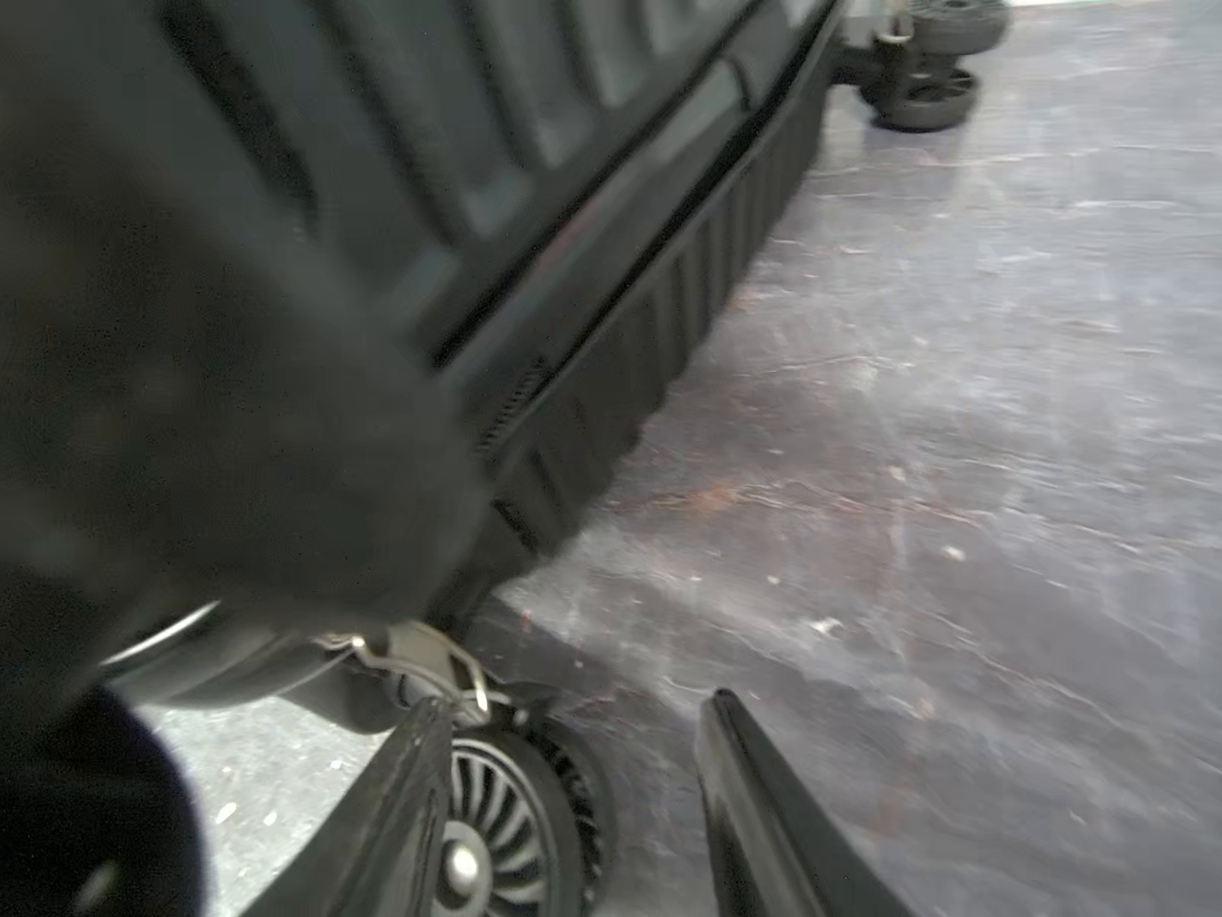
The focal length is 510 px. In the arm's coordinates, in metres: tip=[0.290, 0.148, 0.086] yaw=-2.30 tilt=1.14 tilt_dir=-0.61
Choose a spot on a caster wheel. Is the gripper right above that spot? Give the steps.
Caster wheel: at (935, 103)
Going straight down, the gripper lands at: (641, 793)
Error right in the image ≈ 0.184 m
Error up in the image ≈ 0.291 m
Image right, in the arm's axes = (cos(yaw), sin(yaw)) = (cos(-2.30), sin(-2.30)) = (-0.666, -0.746)
Image up, in the arm's axes = (-sin(yaw), cos(yaw)) = (0.746, -0.666)
Move = error right × image right + error up × image up = 0.184 × (-0.666, -0.746) + 0.291 × (0.746, -0.666) = (0.095, -0.331) m
Target = tip + move = (0.290, 0.148) + (0.095, -0.331) = (0.385, -0.183) m
Distance to move = √(0.095² + (-0.331)²) = 0.344 m
Lined up (within 0.02 m)? 0.344 ≥ 0.02, so no
